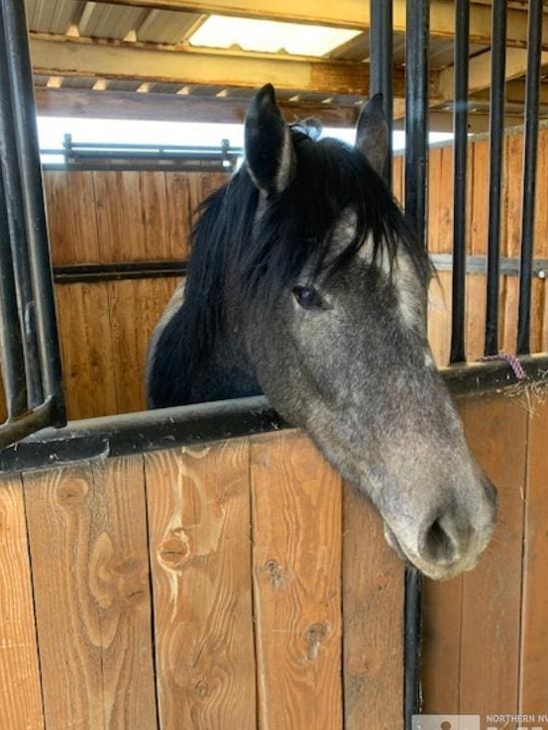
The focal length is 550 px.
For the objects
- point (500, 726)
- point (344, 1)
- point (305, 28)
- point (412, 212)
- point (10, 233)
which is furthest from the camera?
point (305, 28)

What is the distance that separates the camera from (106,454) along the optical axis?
31.3 inches

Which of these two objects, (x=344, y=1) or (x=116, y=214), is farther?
(x=116, y=214)

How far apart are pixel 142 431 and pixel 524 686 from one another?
3.68 ft

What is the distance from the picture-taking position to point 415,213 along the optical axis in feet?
3.51

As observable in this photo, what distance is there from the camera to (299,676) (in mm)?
1010

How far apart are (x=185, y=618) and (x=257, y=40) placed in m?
3.58

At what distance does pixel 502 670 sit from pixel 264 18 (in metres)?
2.70

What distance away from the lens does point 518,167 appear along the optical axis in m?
3.28

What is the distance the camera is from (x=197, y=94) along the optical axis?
198 inches

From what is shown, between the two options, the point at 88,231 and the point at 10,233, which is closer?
the point at 10,233

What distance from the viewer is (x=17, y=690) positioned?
0.80 m

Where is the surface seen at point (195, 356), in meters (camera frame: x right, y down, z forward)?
(-0.17, -0.02, 1.21)

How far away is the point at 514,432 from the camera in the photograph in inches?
45.0

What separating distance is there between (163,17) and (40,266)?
2.87 m

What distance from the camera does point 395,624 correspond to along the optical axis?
43.3 inches

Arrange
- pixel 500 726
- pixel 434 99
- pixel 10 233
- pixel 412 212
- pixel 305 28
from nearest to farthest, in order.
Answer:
pixel 10 233 < pixel 412 212 < pixel 500 726 < pixel 305 28 < pixel 434 99

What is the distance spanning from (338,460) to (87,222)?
3.07 m

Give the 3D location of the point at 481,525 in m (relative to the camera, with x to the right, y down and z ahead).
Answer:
(0.28, 0.22, 0.74)

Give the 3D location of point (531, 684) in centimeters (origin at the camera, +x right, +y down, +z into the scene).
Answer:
(60, 75, 130)

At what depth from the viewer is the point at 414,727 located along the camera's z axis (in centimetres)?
117

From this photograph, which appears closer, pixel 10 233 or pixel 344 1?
pixel 10 233

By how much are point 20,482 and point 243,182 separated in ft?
1.93
